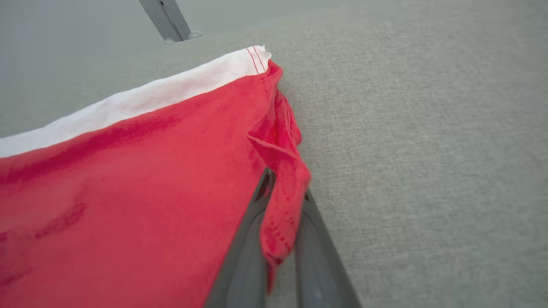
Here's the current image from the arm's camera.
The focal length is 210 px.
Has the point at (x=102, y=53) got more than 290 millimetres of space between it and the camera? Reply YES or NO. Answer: YES
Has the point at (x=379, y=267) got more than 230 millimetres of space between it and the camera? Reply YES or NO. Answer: NO
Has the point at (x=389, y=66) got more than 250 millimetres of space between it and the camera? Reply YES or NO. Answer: NO
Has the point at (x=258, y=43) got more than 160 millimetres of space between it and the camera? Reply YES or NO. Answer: YES
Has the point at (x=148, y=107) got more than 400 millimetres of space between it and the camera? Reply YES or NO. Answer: NO
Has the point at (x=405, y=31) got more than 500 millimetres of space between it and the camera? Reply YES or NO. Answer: NO
